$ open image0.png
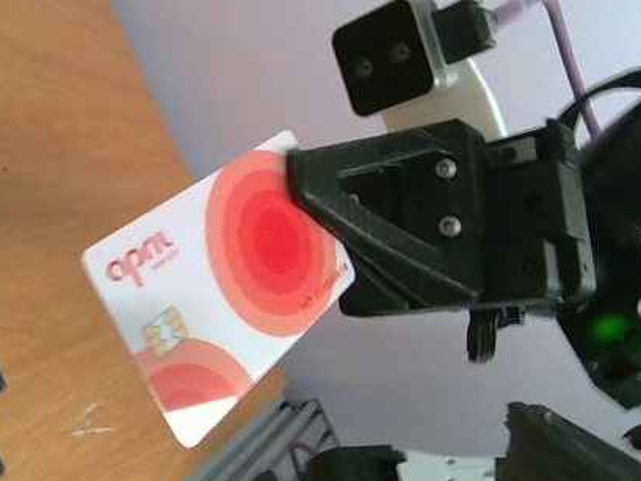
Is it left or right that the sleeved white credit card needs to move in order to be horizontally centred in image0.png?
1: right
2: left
1
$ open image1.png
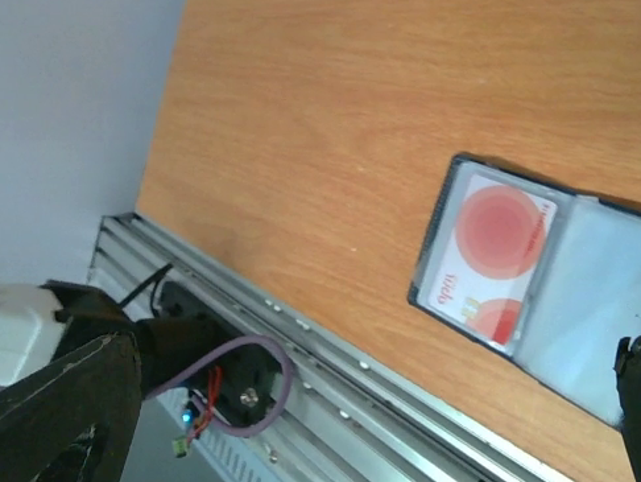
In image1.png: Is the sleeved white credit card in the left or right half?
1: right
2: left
1
